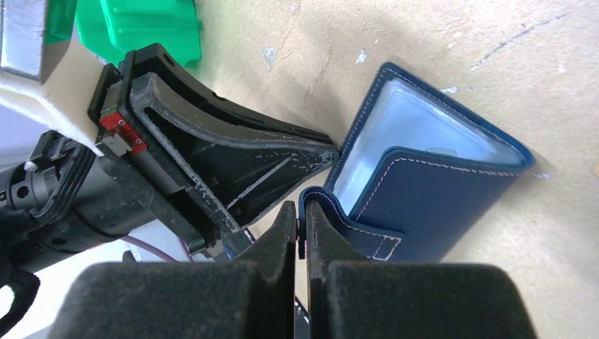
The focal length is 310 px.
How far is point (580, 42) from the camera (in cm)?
11.2
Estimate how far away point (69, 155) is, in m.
0.146
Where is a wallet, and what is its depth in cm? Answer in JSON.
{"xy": [429, 165], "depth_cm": 11.5}
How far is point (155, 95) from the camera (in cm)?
12.2
